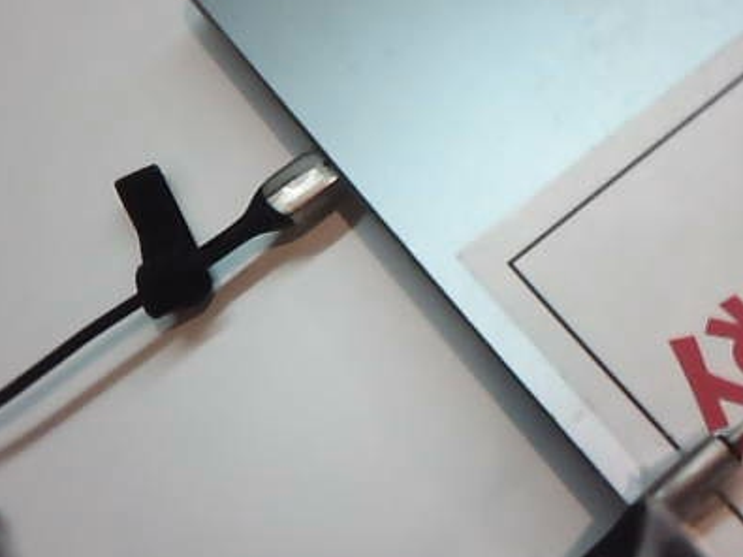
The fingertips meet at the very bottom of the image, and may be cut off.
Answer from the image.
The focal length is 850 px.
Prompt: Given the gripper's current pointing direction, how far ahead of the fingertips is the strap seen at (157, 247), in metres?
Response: approximately 0.124 m

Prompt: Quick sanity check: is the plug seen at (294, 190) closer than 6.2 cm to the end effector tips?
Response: no

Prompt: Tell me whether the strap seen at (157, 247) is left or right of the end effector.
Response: left

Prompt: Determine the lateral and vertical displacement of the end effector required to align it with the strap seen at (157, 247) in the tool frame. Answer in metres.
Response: left by 0.055 m, down by 0.036 m

